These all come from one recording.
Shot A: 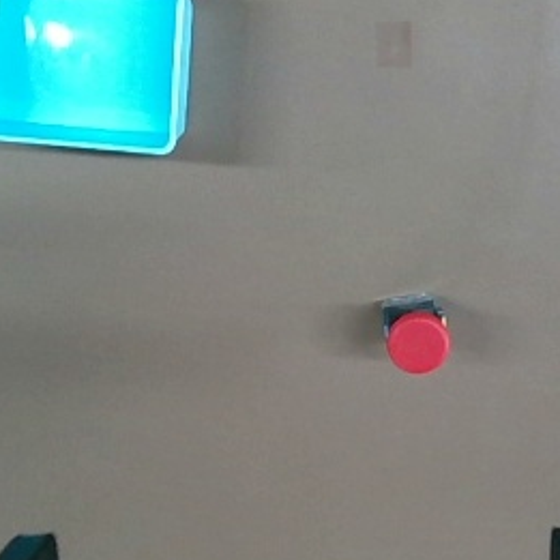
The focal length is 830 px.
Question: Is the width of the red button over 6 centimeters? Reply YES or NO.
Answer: NO

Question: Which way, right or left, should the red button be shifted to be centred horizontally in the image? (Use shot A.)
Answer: left

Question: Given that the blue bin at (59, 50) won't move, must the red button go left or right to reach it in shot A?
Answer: left

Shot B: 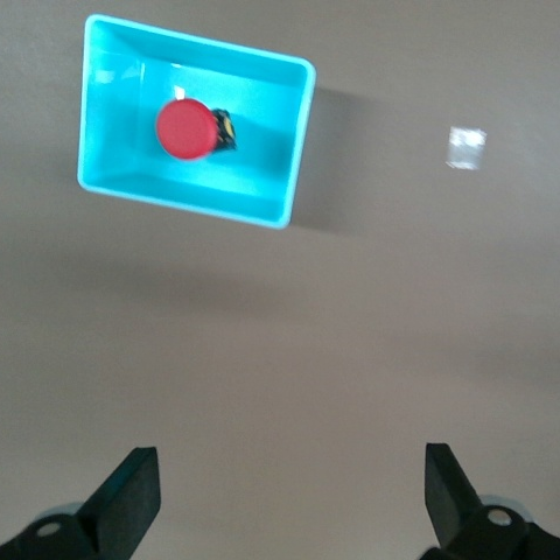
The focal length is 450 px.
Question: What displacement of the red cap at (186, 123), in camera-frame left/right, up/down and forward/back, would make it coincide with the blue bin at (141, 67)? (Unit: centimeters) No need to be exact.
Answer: 5 left / 7 up / 6 forward

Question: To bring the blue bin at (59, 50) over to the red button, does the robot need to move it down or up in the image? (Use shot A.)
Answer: down

